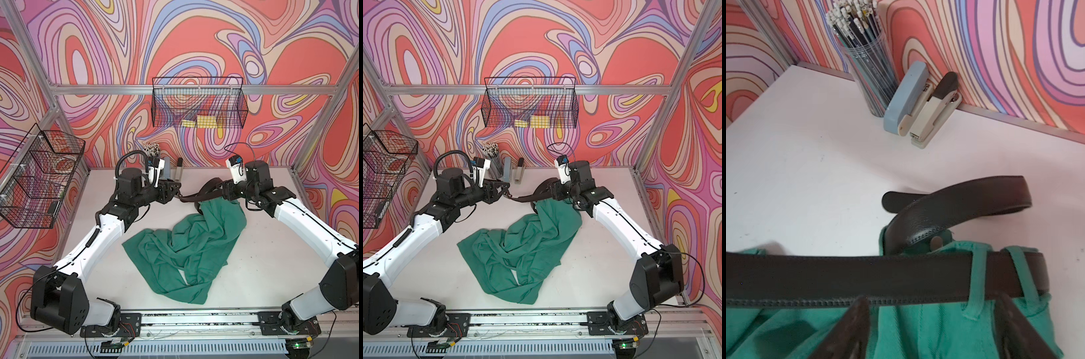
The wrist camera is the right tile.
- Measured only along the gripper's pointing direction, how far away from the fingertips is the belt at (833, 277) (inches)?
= 2.1
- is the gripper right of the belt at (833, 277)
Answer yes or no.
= Yes.
